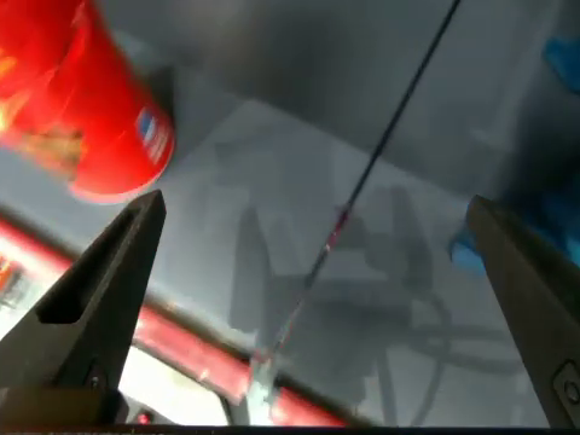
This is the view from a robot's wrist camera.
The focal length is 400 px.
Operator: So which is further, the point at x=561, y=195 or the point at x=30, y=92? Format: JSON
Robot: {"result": "point at x=561, y=195"}
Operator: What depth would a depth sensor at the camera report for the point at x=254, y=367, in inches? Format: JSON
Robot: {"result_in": 7.5}
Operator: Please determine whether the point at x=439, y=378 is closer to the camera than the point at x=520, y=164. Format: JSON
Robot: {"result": true}
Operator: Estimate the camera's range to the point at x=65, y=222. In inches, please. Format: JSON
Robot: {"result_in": 8.5}
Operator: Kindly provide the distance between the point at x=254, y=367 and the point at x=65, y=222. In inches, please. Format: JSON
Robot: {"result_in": 5.0}
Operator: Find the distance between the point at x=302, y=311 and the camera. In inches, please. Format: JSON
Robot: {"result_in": 7.7}
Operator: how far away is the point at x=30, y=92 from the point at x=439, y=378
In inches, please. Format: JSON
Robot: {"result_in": 7.8}
